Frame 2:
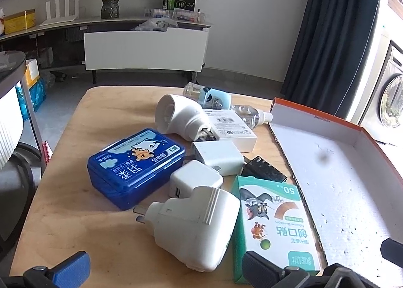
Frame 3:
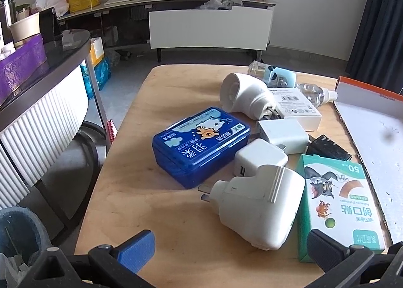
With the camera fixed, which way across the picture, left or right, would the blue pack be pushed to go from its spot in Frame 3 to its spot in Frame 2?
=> left
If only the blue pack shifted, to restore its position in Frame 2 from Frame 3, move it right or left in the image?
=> left
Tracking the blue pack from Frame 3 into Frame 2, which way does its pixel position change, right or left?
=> left
